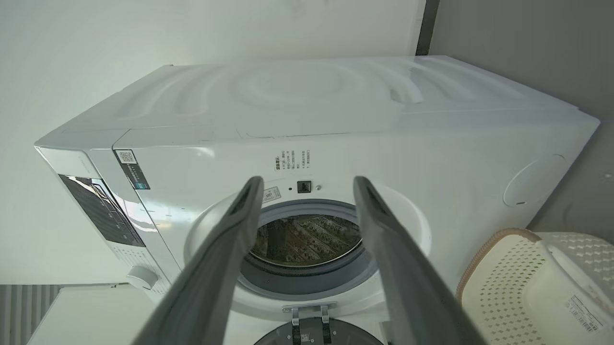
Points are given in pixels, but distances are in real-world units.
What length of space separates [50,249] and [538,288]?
203.8 centimetres

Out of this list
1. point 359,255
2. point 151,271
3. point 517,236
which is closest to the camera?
point 517,236

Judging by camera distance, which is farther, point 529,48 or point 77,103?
point 77,103

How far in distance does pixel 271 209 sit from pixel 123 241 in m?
0.28

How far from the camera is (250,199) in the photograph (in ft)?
0.32

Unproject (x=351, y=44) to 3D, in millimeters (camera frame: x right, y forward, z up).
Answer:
(159, 826, 438)

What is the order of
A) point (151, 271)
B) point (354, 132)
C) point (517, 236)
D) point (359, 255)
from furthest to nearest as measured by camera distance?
1. point (359, 255)
2. point (151, 271)
3. point (517, 236)
4. point (354, 132)

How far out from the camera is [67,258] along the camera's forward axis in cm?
126.8

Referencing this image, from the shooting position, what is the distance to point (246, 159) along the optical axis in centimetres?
31.8

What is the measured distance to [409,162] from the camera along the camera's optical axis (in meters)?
0.34

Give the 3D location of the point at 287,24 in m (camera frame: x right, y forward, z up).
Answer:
(-0.062, 0.778, 0.480)

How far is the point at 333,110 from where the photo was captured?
376 mm

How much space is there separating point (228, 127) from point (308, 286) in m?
0.47

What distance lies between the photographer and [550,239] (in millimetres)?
332

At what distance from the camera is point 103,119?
365 millimetres

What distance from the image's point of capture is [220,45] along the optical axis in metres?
0.80

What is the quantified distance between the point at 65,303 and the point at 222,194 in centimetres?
181.2

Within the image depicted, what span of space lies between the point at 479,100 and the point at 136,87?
68.3 centimetres

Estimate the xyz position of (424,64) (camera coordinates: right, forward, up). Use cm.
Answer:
(33.0, 66.0, 29.5)

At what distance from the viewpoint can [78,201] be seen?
36.6cm

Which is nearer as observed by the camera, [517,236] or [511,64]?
[517,236]

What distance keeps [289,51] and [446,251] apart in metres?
0.76

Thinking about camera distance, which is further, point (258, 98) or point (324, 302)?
point (324, 302)
